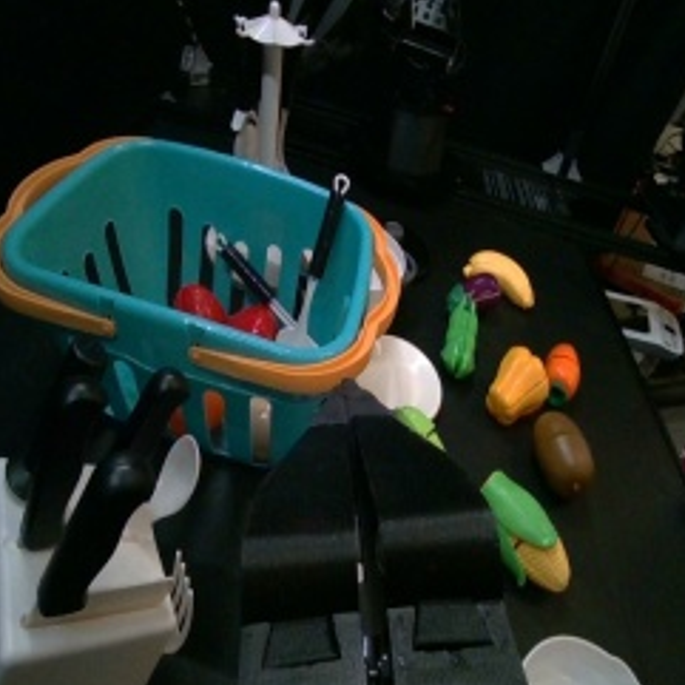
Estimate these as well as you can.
Of the two, the spot at pixel (538, 12) and the teal basket at (183, 271), the one nearest the camera is the teal basket at (183, 271).
From the viewpoint of this photo, the spot at pixel (495, 413) is 43.5 centimeters away.
The segment joining the spot at pixel (180, 461) and the spot at pixel (495, 413) has a length of 29.5 centimeters.
The spot at pixel (18, 652) is at a depth of 15.0 centimeters.
In camera coordinates, the spot at pixel (393, 575) has a depth of 7.0 centimeters.
In this image, the depth of the spot at pixel (180, 461) is roughly 28.1 centimeters.
The distance from the camera to the spot at pixel (271, 586) is 7.1 centimeters.
Measured from the camera, the spot at pixel (513, 532) is 33.3 centimeters away.
